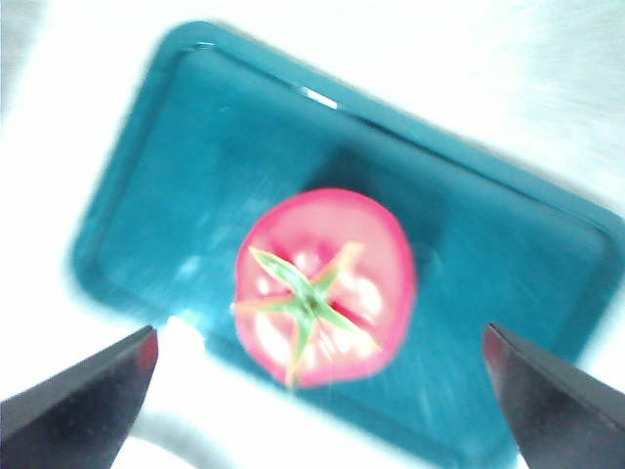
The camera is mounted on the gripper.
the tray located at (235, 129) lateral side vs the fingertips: left
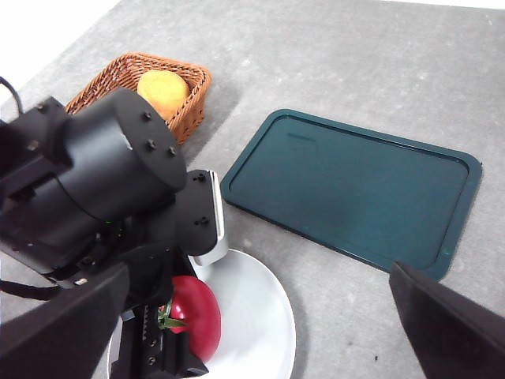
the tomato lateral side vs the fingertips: left
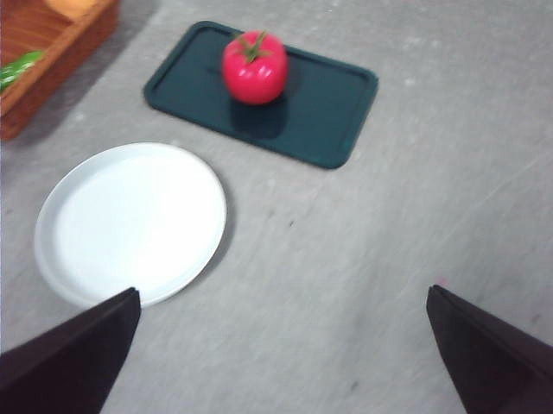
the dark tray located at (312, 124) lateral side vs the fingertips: right
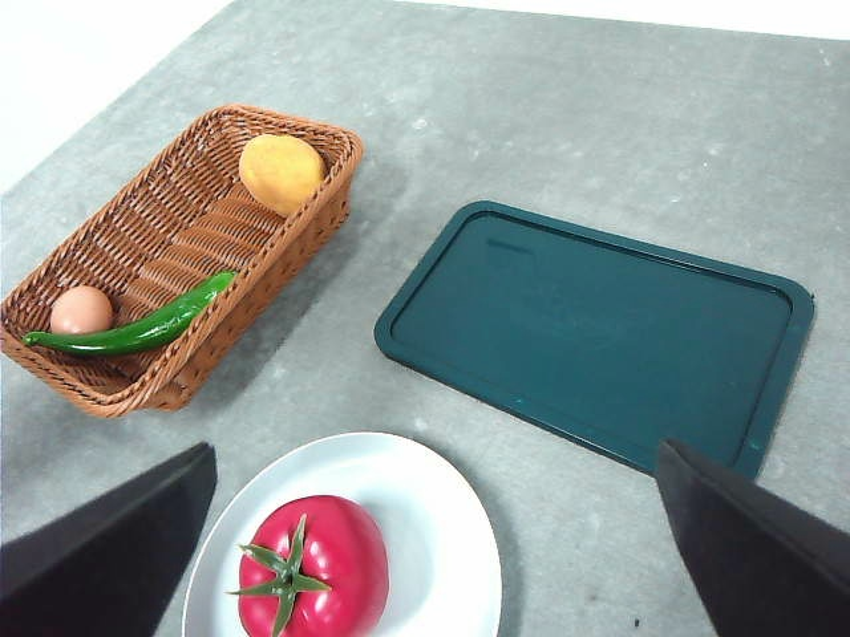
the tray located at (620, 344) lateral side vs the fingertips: right
